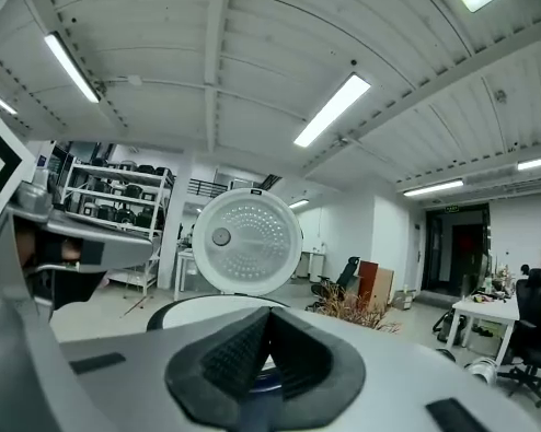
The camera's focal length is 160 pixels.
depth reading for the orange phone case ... no orange phone case in view
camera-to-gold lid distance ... not in frame
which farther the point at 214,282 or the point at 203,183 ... the point at 203,183
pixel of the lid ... 246,242
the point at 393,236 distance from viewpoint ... 304cm
